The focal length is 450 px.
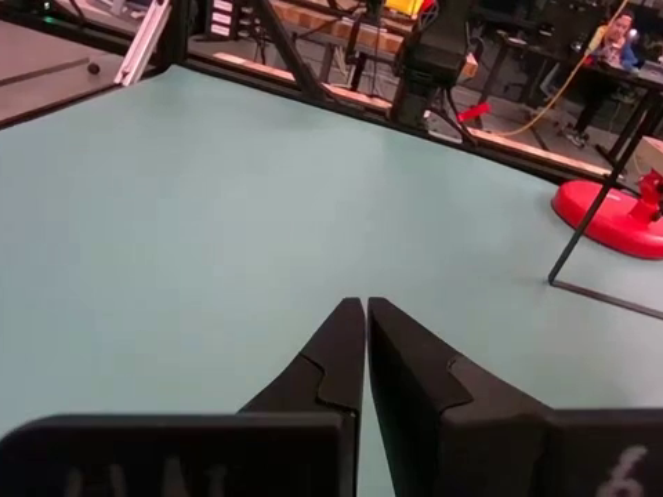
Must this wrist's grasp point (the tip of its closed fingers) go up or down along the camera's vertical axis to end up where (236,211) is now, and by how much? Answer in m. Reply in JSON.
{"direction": "up", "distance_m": 0.050}

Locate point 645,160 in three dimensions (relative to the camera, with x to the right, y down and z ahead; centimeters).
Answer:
(22.9, -6.4, 32.7)

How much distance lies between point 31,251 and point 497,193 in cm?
49.1

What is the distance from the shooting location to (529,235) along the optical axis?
1.608 ft

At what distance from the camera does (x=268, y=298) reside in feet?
1.019

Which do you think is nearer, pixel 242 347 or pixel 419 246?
pixel 242 347

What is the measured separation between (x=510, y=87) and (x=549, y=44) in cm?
39.0

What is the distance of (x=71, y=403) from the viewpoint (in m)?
0.215

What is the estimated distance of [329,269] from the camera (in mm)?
355

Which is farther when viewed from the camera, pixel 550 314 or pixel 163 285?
pixel 550 314

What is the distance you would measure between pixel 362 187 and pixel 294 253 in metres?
0.158

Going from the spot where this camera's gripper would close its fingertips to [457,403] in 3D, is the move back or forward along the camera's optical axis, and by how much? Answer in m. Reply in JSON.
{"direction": "back", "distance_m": 0.047}

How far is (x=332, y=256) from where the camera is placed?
0.370 m

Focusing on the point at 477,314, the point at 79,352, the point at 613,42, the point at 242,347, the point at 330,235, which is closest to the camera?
the point at 79,352

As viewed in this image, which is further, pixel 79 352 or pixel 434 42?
pixel 434 42

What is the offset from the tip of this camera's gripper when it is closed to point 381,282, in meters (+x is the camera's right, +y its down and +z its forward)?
(0.029, 0.008, 0.248)

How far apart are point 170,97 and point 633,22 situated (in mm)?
4051

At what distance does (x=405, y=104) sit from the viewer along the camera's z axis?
638 mm

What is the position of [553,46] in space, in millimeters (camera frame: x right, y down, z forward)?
(1591, -1453, 3229)

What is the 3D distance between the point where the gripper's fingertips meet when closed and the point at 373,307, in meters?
0.010

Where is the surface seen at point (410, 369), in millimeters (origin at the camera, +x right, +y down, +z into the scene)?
(13, 20, 74)

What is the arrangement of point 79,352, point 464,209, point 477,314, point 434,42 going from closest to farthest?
point 79,352 → point 477,314 → point 464,209 → point 434,42

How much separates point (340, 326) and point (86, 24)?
77.2cm

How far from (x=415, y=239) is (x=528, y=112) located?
3.613 m

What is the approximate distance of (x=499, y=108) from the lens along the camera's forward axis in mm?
3559

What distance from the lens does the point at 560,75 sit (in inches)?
132.47

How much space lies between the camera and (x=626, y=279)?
46.3 centimetres
